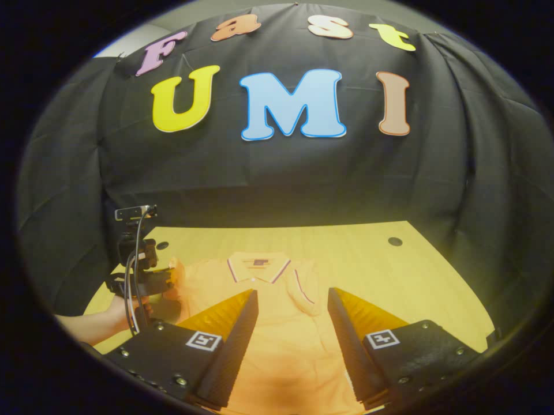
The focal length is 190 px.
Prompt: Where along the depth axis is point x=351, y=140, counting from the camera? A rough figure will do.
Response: 55 centimetres

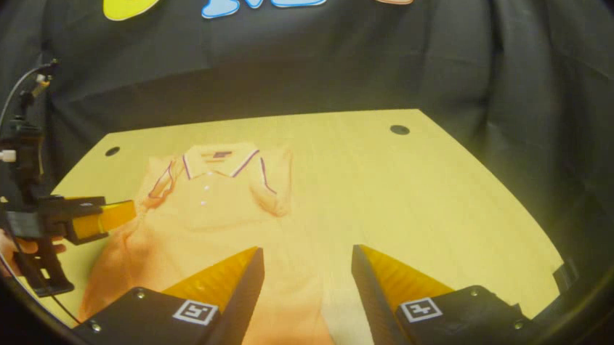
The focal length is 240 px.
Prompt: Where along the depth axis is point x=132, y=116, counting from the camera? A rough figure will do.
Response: 61 centimetres

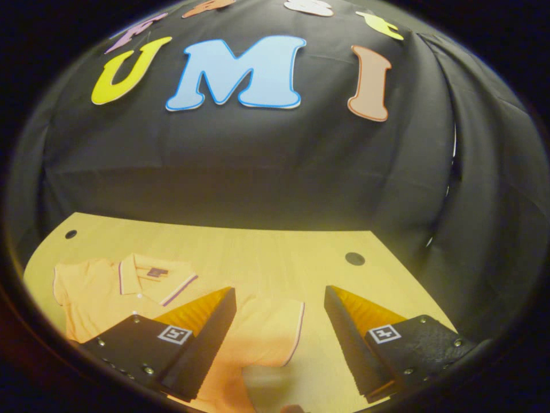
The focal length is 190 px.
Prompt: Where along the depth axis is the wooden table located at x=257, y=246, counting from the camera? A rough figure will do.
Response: 43 centimetres

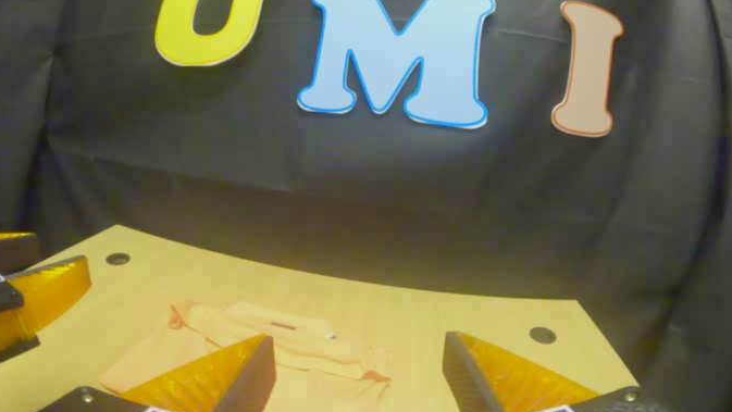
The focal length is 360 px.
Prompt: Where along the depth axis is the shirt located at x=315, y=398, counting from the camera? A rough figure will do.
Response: 37 centimetres

